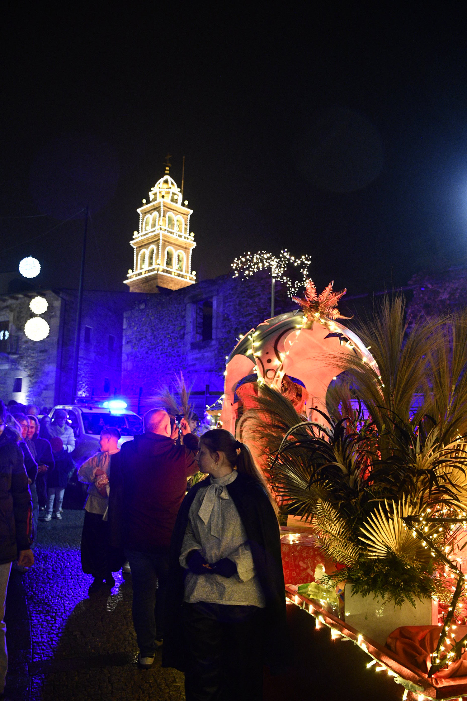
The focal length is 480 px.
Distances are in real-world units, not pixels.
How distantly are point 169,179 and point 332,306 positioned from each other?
40.9 metres

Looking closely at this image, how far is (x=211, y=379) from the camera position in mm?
18531

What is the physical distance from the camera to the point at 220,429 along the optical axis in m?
2.79

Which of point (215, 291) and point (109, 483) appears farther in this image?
point (215, 291)

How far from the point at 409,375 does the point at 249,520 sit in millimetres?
1156

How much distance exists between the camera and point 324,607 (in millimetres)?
2504

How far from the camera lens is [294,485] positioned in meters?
2.65

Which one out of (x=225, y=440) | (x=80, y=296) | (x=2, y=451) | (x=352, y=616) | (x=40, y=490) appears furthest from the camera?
(x=80, y=296)

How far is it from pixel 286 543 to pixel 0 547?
185 cm

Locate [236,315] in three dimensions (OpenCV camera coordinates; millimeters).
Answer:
(120, -1281, 17688)

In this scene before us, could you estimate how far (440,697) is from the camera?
5.64ft

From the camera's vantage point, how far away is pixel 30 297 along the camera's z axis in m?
26.9

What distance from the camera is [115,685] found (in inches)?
128

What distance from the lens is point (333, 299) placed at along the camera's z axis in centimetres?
528

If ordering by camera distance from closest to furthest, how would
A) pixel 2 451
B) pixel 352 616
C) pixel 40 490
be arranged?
pixel 352 616 < pixel 2 451 < pixel 40 490

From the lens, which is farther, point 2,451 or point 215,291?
point 215,291

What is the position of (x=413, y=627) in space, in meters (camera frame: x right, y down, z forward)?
(0.77, 1.17, 2.05)

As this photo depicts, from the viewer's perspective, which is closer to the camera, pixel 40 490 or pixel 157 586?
pixel 157 586

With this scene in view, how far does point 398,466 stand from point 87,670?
2.74 m

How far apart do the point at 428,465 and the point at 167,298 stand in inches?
768

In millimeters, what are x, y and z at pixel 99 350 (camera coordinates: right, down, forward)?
(-7594, 26, 27406)

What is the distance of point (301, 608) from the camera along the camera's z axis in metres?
2.58

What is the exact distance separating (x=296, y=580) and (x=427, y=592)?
42.1 inches
